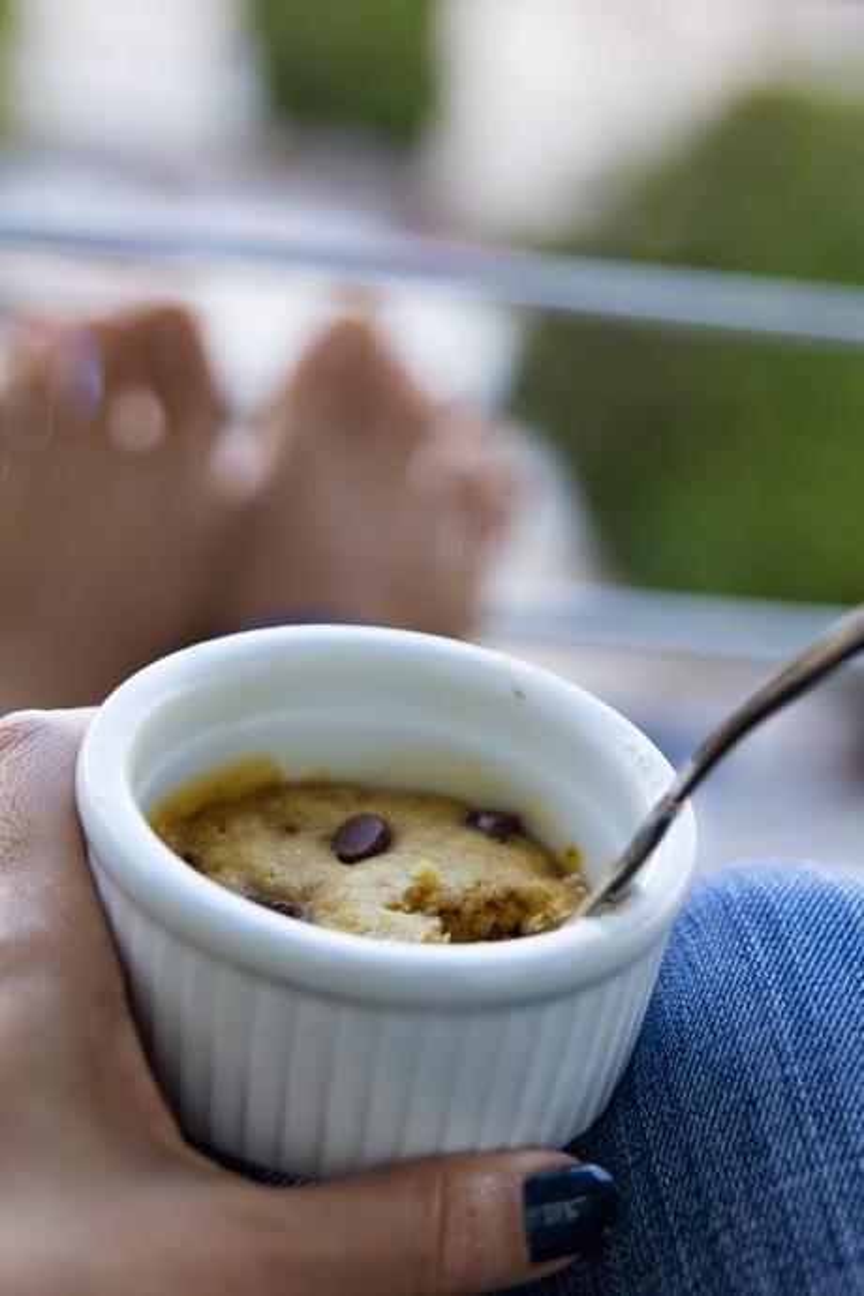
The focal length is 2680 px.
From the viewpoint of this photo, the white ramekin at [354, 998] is 0.36 meters away.
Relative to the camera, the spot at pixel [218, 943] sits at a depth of 0.36 meters.
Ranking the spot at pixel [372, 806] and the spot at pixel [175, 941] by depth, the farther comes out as the spot at pixel [372, 806].
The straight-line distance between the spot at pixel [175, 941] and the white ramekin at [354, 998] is 0.03 meters.
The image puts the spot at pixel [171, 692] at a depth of 0.41 meters.
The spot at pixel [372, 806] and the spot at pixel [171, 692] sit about 0.04 meters from each other.
